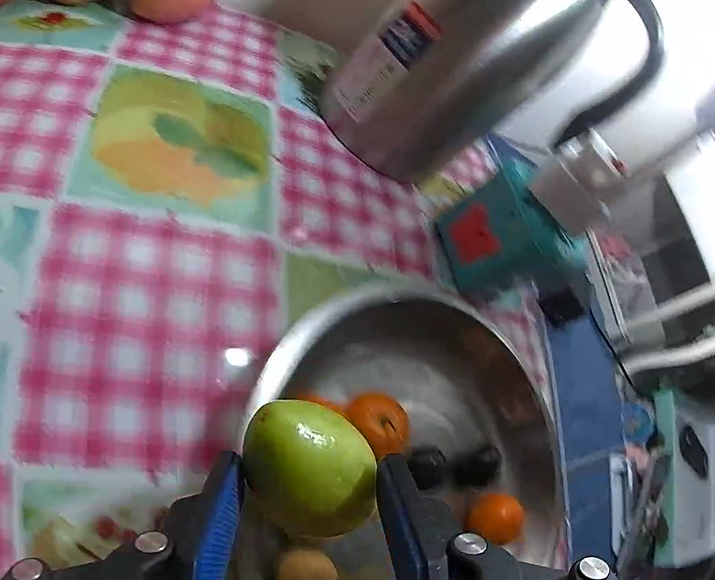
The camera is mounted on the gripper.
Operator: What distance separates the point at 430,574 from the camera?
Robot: 6.3 cm
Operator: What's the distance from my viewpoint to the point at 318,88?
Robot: 32.8 cm
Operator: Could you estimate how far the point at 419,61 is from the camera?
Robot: 24.6 cm
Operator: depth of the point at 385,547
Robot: 19.6 cm
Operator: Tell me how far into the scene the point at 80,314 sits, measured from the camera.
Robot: 15.6 cm
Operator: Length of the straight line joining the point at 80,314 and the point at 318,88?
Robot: 26.4 cm
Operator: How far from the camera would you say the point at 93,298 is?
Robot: 16.2 cm
